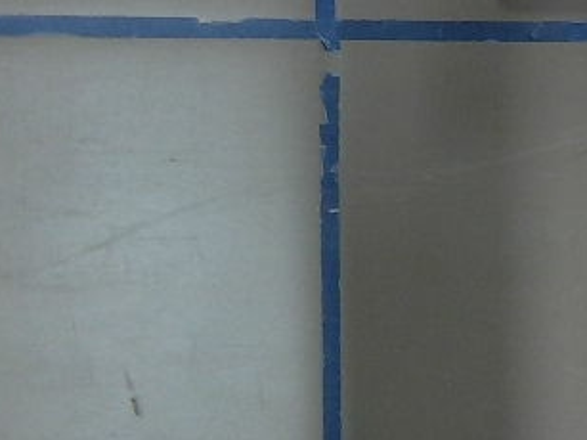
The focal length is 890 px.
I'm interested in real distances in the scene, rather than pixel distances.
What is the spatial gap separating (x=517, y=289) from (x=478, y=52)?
0.418 feet

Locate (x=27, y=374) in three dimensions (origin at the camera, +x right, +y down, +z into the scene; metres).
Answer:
(-0.137, 0.079, 0.482)

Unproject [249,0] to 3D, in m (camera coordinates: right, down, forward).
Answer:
(-0.022, -0.108, 0.435)

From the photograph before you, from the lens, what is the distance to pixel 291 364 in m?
0.477

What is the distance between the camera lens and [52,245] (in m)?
0.466

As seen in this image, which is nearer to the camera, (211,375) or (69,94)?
(69,94)

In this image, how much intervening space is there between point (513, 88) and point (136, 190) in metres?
0.198

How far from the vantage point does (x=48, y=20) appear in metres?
0.440

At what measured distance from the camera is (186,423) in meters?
0.486

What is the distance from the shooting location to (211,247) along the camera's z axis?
1.522ft

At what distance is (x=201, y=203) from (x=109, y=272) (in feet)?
0.195

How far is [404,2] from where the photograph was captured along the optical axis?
0.432 m

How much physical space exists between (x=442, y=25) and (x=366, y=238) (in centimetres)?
11.6

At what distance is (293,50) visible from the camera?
440mm

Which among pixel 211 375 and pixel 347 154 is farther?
pixel 211 375

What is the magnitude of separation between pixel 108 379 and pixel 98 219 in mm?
86

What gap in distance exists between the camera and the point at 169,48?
441mm

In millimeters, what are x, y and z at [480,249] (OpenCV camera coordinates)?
(98, 16, 460)

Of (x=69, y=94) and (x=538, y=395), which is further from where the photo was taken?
(x=538, y=395)

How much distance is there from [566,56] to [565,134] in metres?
0.040

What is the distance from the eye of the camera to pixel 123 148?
453 mm
